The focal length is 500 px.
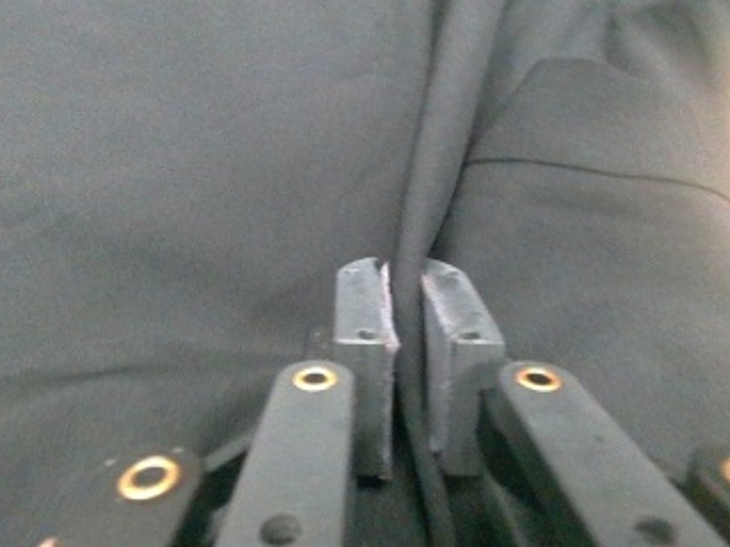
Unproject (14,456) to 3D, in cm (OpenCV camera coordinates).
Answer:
(-6.4, 3.4, 8.8)

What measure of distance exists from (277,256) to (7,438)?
0.214ft

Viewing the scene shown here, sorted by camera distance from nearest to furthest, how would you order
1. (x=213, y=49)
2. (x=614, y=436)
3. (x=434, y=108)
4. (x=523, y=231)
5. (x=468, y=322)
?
(x=614, y=436)
(x=468, y=322)
(x=523, y=231)
(x=434, y=108)
(x=213, y=49)

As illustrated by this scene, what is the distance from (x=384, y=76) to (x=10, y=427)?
0.144m

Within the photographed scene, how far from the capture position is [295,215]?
13.2 cm

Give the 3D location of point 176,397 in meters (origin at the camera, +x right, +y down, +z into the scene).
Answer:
(-0.037, 0.024, 0.095)

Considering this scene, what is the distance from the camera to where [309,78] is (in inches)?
6.59

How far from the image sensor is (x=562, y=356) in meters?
0.098

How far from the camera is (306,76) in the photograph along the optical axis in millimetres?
168

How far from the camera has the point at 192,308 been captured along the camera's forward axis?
109 millimetres

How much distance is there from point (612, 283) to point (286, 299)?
0.239 feet

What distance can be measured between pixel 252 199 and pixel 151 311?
0.042m

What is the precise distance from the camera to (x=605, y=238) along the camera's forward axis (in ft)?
0.402

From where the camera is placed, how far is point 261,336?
0.106m

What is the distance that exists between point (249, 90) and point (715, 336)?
14.6cm

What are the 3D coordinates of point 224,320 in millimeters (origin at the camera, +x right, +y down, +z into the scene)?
(-31, 10, 108)

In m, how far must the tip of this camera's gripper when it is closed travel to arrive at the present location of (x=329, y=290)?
0.014

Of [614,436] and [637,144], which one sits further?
[637,144]

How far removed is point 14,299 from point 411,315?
89 millimetres

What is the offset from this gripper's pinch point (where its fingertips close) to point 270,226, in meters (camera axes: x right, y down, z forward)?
(-0.030, -0.020, 0.014)

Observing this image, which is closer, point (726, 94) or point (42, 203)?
point (42, 203)

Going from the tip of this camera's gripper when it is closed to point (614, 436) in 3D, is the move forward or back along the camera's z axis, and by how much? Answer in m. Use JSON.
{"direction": "back", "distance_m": 0.055}

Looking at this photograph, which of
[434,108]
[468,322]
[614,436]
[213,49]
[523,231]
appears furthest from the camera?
[213,49]

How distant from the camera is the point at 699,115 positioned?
6.09 inches

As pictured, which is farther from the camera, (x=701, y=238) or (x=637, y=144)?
(x=637, y=144)

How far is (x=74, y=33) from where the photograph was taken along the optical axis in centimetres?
16.9

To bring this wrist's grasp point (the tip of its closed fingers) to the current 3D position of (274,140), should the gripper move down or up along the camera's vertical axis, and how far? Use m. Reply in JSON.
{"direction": "up", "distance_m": 0.049}
